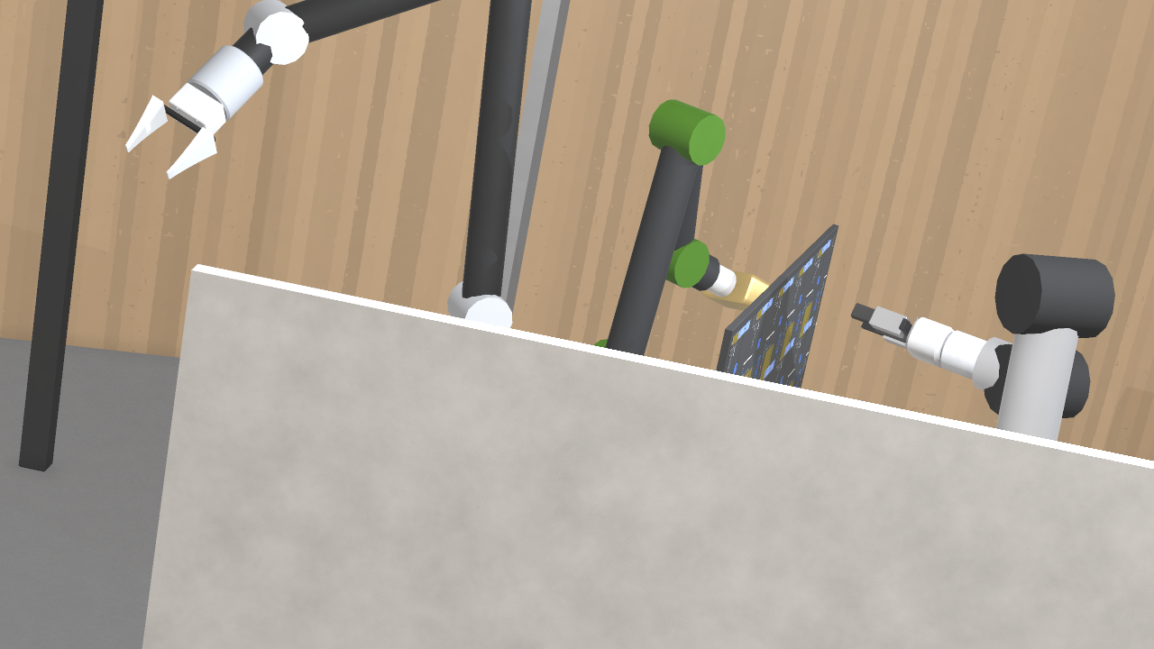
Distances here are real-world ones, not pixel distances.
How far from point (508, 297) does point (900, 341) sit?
1.905 meters

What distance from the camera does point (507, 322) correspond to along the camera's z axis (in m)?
2.868

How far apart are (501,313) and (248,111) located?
2.605 metres

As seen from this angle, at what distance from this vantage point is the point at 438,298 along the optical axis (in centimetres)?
555.8

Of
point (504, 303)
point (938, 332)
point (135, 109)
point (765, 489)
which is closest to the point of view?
point (765, 489)

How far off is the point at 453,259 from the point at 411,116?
1.381ft

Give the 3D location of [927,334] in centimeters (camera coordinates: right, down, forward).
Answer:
(44.3, 1.3, 253.5)

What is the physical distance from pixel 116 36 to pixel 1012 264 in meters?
3.451

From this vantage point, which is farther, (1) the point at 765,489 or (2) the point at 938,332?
(2) the point at 938,332

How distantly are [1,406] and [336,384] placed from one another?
3.424m

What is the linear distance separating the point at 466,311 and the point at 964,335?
71.9cm

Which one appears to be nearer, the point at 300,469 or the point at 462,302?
the point at 300,469

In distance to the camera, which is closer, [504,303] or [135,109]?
[504,303]

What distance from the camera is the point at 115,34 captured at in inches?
203.32

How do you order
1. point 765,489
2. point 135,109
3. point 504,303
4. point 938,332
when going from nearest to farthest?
point 765,489, point 938,332, point 504,303, point 135,109

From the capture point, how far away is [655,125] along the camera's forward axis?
8.728 ft

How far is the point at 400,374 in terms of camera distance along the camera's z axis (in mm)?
1750

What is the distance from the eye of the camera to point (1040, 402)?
2.218m

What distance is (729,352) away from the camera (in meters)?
2.014

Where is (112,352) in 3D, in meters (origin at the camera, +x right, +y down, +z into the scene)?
(-1.259, 0.077, 5.431)

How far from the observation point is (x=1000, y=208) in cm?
575.3

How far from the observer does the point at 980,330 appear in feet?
19.276

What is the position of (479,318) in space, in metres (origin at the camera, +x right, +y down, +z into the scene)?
(-0.139, -0.008, 2.850)
